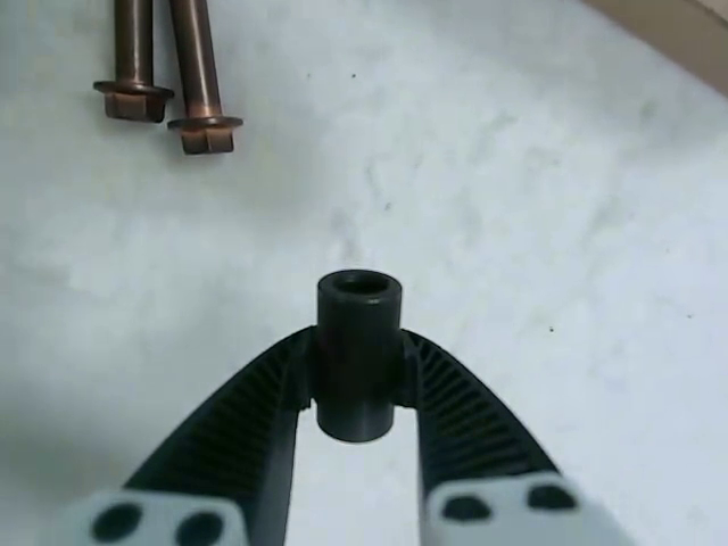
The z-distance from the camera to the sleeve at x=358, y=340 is 11.5 cm.
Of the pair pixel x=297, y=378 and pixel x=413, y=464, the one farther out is pixel x=413, y=464.
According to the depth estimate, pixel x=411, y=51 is 15.2 cm from the camera.
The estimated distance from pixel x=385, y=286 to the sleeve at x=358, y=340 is 1.6 cm.
